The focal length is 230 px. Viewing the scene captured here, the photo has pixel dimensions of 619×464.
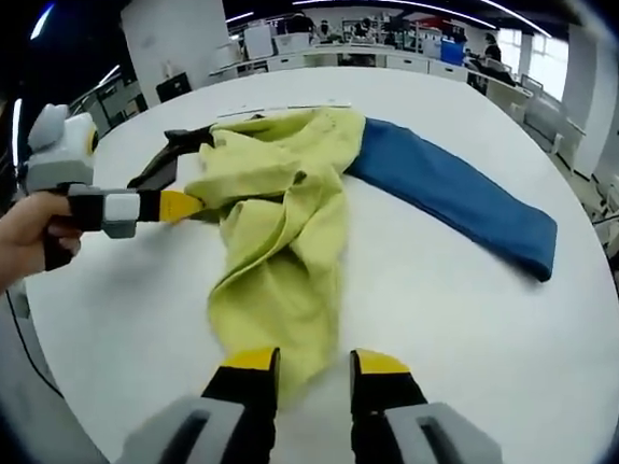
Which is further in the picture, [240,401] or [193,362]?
[193,362]

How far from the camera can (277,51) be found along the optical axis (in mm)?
1750

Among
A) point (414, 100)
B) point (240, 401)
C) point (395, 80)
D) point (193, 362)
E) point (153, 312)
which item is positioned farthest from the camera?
point (395, 80)

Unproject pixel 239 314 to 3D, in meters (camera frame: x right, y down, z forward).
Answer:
(-0.046, 0.054, 0.136)

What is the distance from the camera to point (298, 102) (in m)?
0.412

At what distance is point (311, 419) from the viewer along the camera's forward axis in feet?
0.301

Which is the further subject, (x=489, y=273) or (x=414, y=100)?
(x=414, y=100)

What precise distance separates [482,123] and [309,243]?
46.3cm

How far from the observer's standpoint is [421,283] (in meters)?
0.139

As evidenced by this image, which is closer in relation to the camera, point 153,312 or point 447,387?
point 447,387

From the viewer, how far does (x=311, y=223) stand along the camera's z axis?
0.162 metres

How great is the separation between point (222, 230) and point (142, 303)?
0.321ft

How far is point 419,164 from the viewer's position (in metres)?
0.227

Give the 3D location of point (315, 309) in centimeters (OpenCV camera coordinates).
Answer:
(0.4, 4.7, 13.3)

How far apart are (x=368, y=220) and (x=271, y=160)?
0.101 m

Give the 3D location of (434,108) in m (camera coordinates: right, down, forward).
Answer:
(0.255, -0.259, 0.367)

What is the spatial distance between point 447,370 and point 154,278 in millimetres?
233

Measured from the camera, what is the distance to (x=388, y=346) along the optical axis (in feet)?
0.378

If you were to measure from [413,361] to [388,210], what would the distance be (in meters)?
0.123

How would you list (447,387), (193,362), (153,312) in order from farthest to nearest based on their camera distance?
(153,312)
(193,362)
(447,387)

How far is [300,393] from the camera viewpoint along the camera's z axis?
0.101 m

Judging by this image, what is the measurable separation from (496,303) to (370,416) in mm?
134

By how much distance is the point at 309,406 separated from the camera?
0.097 m
